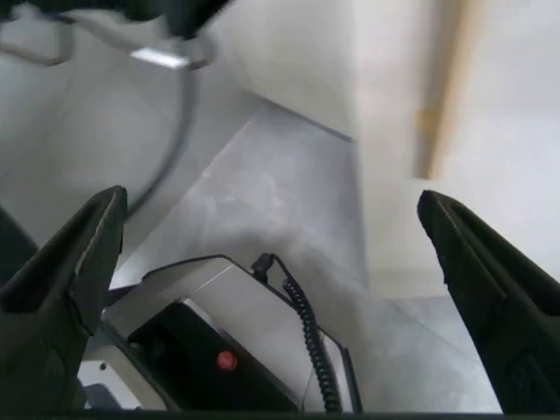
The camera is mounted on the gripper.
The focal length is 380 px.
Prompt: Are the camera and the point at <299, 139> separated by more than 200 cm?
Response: no

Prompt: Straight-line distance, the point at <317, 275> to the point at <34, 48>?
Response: 65.3 cm

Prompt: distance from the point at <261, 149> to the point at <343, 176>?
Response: 22.3 cm

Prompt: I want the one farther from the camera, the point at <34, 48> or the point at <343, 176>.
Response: the point at <343, 176>

